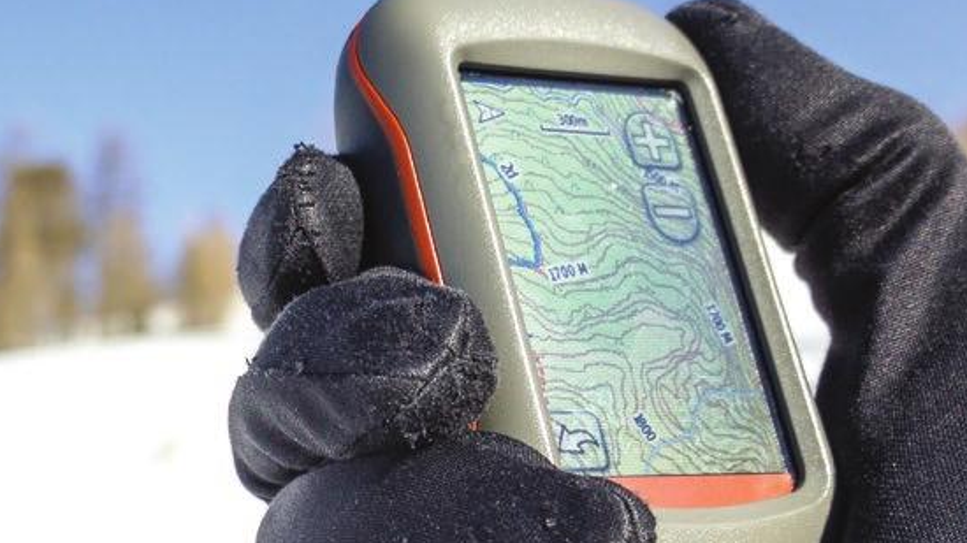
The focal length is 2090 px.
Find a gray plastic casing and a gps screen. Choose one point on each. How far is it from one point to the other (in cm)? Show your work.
Gray plastic casing: at (473, 253), depth ~ 26.2 cm
Gps screen: at (621, 278), depth ~ 28.1 cm
Gap across the image ~ 2.0 cm
Depth gap = 28.1 - 26.2 = 1.9 cm
Straight-line distance = sqrt(gap across the image**2 + depth gap**2) = sqrt(2.0**2 + 1.9**2) = 2.8 cm
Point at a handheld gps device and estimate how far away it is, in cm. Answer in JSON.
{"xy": [603, 278], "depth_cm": 27.8}
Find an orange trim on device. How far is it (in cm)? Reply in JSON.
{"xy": [398, 160], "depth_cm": 26.4}
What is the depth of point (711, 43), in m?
0.301
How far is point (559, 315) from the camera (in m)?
0.271
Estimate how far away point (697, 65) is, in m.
0.296
